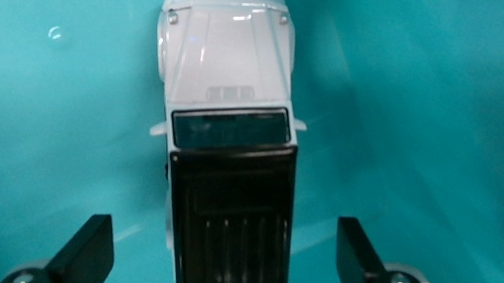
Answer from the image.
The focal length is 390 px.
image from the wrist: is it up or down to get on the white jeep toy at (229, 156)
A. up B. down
A. up
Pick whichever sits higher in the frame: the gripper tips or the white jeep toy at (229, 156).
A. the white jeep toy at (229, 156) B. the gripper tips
A. the white jeep toy at (229, 156)
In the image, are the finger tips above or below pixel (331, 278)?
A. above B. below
A. above
